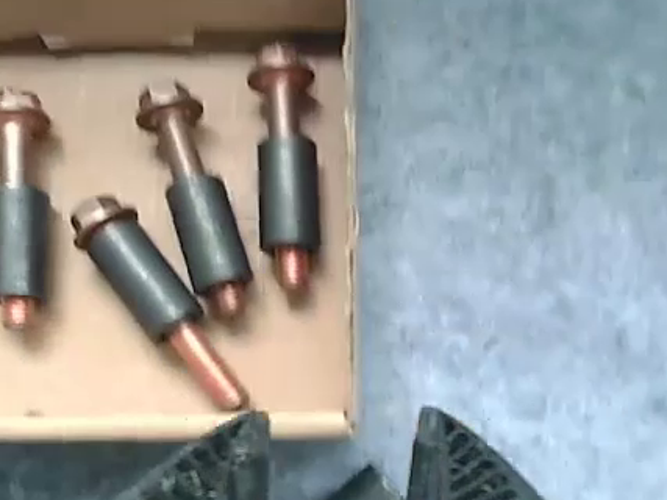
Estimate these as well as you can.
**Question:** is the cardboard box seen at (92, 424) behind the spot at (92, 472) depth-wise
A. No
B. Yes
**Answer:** A.

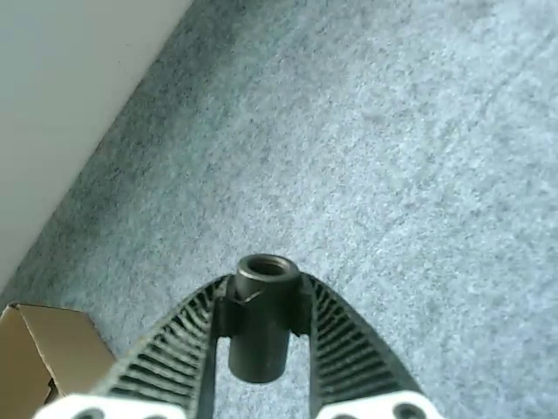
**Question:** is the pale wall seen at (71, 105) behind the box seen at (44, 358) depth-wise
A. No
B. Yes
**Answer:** B.

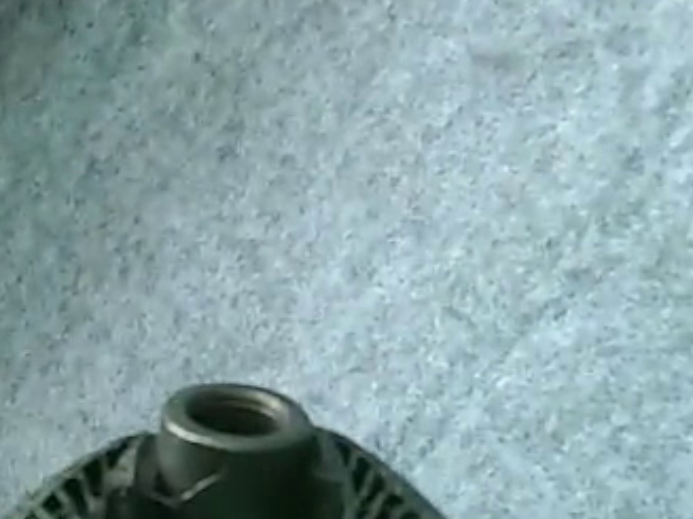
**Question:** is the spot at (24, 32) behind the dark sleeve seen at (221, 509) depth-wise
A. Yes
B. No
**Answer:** A.

